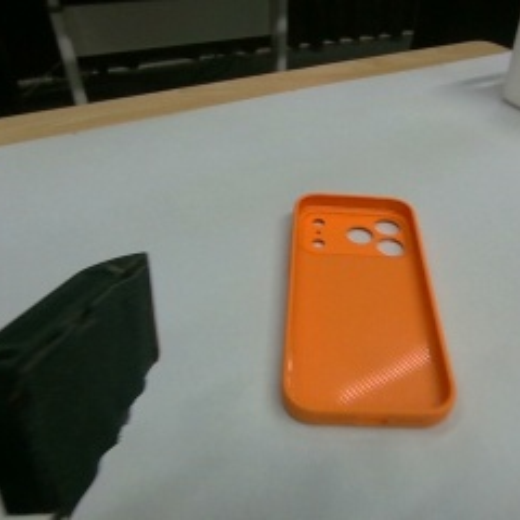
### Could a parallel gripper set to 16 centimetres close around the phone case?
yes

